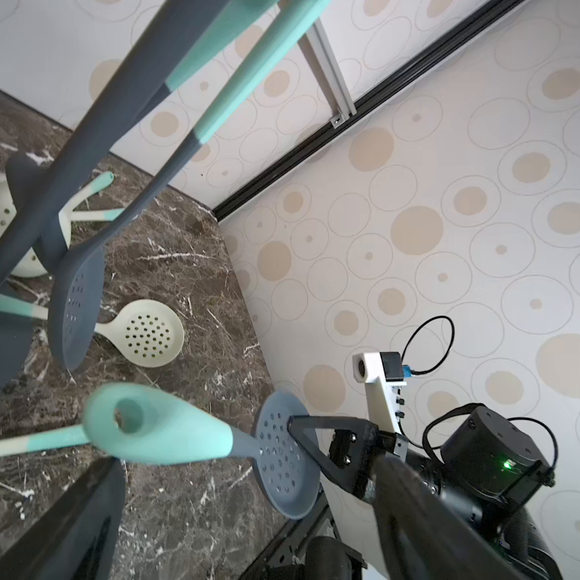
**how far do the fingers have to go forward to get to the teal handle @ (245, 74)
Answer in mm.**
Estimated 123 millimeters.

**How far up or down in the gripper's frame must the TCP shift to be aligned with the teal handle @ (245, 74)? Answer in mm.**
You'd move 102 millimeters up.

